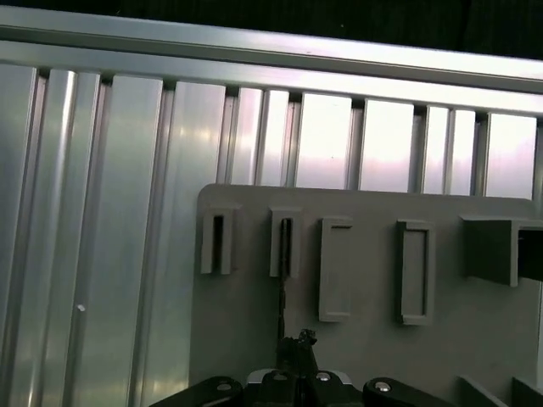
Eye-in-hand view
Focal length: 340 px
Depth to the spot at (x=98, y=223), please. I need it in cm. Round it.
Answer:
20 cm or so.
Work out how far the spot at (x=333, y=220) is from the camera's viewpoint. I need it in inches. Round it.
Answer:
Looks like 7 in.
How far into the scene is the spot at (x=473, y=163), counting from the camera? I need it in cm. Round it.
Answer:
Estimated at 21 cm.
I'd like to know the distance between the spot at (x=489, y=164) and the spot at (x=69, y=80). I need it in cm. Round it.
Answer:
~27 cm
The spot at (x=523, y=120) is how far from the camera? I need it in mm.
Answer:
210 mm.
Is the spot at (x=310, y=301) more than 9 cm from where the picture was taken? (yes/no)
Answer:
yes
